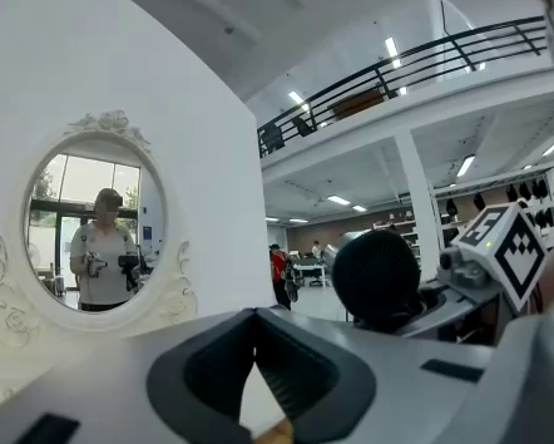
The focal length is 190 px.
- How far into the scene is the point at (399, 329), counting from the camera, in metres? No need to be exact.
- 0.15 m
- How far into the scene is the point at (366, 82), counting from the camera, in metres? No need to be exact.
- 2.31 m
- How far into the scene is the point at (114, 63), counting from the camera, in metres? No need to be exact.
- 0.42 m
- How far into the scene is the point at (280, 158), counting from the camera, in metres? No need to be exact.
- 2.95 m
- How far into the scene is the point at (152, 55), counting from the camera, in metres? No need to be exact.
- 0.56 m
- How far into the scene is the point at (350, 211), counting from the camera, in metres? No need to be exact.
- 5.73 m
